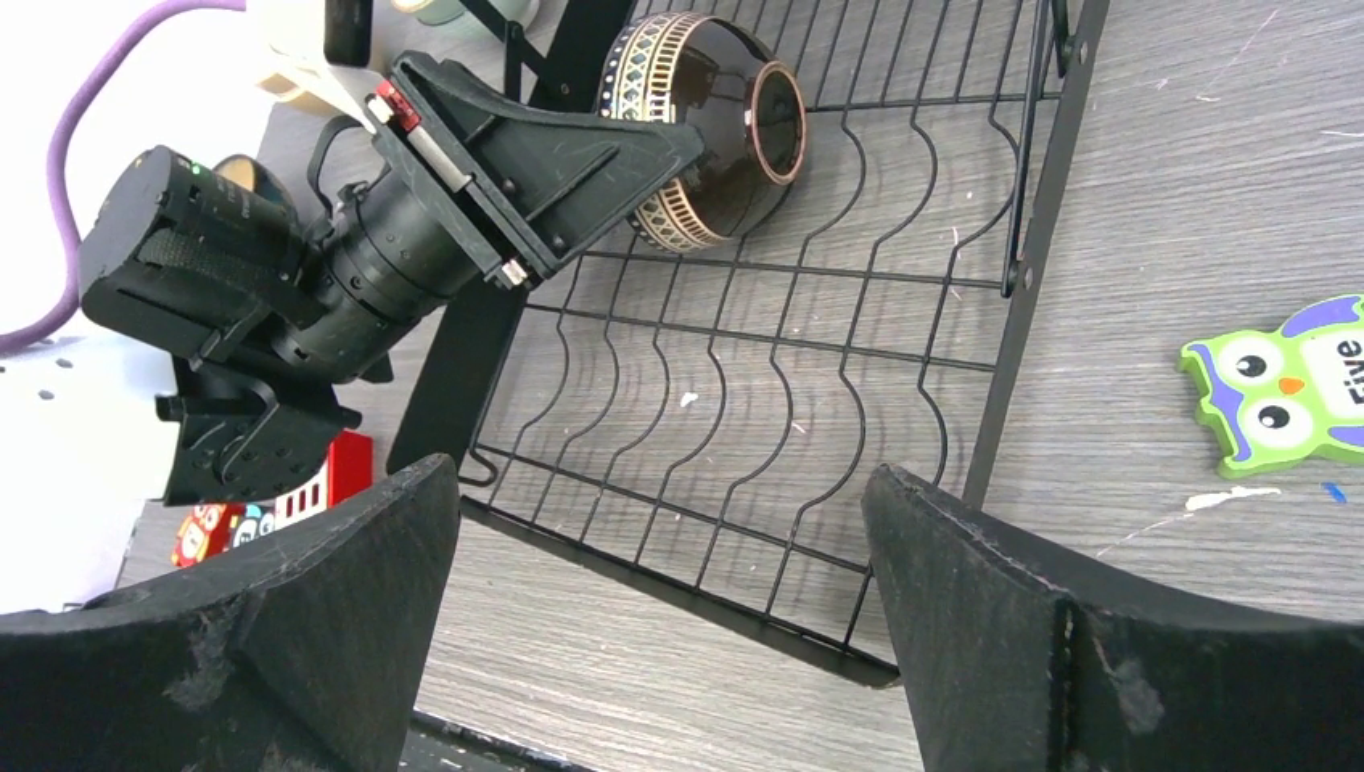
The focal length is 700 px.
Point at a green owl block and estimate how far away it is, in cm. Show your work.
Pixel: (1279, 385)
Edges: (1270, 332), (1286, 466)
Size in pixels = √((1286 - 1270)² + (466 - 332)²) = 135 px
Actual size ≈ 4.7 cm
Depth = focal length × actual size / size in pixels = 700 × 4.7 / 135 = 24.4 cm
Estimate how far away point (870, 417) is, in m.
0.32
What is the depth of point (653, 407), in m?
0.38
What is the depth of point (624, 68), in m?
0.29
